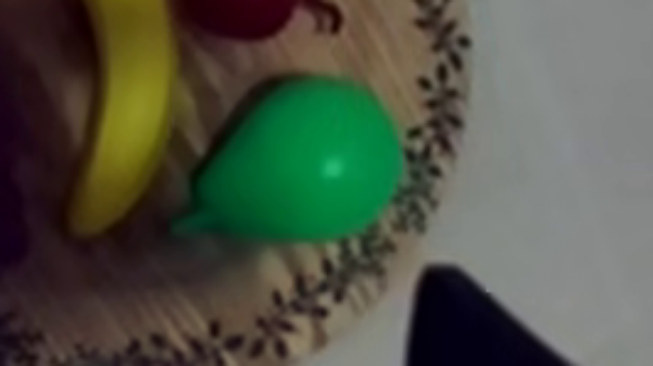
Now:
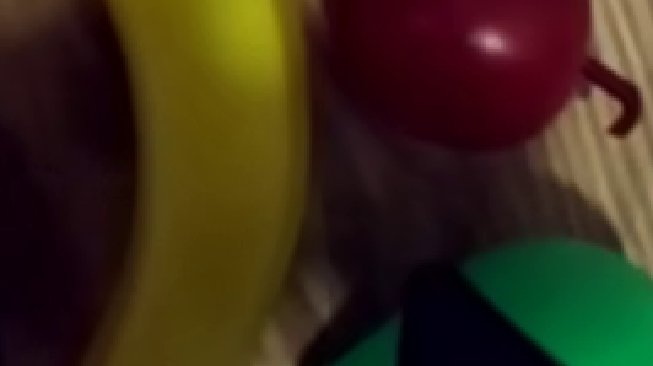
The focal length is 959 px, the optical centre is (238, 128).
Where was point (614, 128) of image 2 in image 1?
[331, 30]
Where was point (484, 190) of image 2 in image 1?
[274, 80]
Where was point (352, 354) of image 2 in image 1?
[214, 154]
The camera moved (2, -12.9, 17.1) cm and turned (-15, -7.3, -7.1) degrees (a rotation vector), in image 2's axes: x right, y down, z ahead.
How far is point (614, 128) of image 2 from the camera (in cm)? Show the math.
Same point in image 1: (331, 30)
Lens distortion: too large to triangulate
Estimated depth ≈ 18.2 cm
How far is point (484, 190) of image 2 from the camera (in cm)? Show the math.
Same point in image 1: (274, 80)
Lens distortion: too large to triangulate
Estimated depth ≈ 20.1 cm
